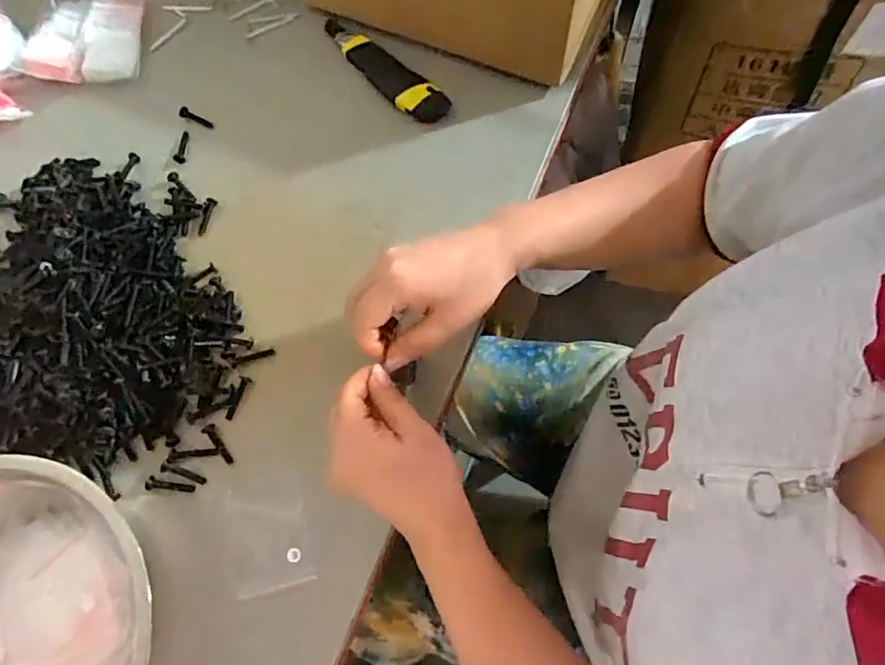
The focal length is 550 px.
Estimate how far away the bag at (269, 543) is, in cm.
42.1
